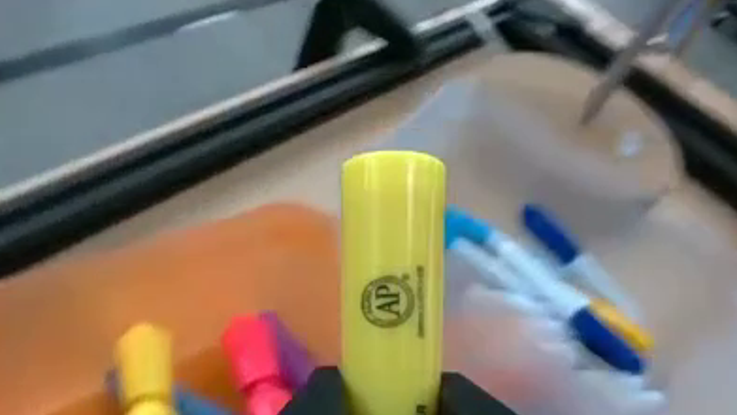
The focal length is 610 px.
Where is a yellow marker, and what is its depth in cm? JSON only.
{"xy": [394, 182], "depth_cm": 9.6}
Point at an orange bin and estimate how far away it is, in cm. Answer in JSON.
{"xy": [25, 336], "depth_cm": 18.6}
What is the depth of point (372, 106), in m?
0.37
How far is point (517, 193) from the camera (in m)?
0.34
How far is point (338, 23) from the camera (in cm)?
39.9
